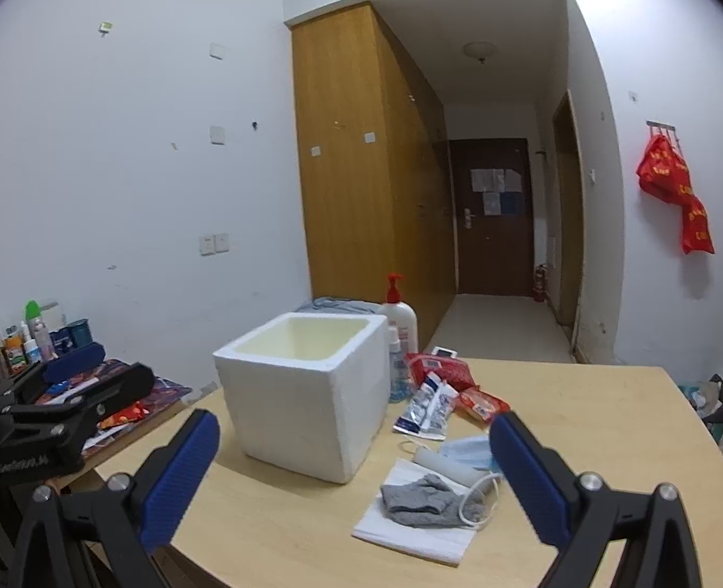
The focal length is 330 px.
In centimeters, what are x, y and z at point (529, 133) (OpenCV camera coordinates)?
(212.8, -207.5, 337.0)

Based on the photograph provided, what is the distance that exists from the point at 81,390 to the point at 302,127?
2.10 metres

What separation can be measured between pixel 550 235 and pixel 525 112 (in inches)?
65.24

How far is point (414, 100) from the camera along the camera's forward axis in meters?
2.29

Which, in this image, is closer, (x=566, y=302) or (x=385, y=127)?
(x=385, y=127)

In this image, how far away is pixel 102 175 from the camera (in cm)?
82.6

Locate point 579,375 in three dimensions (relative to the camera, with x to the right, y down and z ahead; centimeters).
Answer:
(43.1, 15.1, 52.1)

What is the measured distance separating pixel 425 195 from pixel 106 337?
7.808 feet

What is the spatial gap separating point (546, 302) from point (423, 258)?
84.70 inches

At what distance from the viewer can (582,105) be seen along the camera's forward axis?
151.3 centimetres

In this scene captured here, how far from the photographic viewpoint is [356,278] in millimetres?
1977

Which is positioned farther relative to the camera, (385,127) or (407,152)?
(407,152)

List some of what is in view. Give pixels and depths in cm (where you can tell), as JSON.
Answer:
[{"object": "blue face mask", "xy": [470, 451], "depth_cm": 35.6}, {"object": "pump bottle", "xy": [400, 319]}, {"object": "white-blue pouch", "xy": [427, 408], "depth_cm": 46.3}, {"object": "white foam box", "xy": [304, 398], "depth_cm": 32.5}, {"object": "grey sock", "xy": [422, 499], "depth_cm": 29.2}, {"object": "white roll", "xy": [446, 463], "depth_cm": 34.8}]

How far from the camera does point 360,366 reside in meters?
0.37

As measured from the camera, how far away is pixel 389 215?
1801 millimetres

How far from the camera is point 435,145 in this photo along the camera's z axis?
3.04m

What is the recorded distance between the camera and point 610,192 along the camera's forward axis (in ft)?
4.39

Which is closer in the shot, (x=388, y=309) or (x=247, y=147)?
(x=388, y=309)
